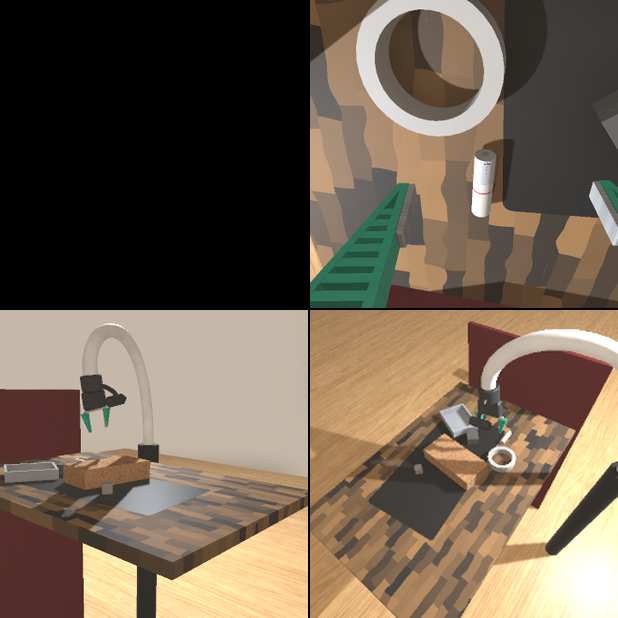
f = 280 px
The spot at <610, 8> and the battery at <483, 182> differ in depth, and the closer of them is the spot at <610, 8>.
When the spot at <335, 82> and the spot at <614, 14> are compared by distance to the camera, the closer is the spot at <614, 14>.
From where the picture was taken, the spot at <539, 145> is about 23.4 centimeters away.
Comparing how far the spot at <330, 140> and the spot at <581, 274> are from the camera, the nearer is the spot at <330, 140>.
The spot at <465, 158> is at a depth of 25.6 centimeters.
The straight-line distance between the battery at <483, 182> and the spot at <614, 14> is 15.3 centimeters.
